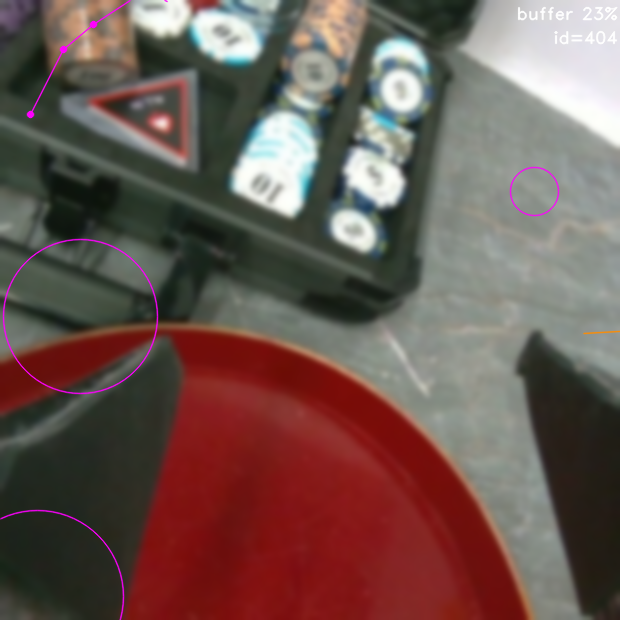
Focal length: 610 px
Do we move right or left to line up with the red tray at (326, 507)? left
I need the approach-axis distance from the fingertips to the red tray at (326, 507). about 1.7cm
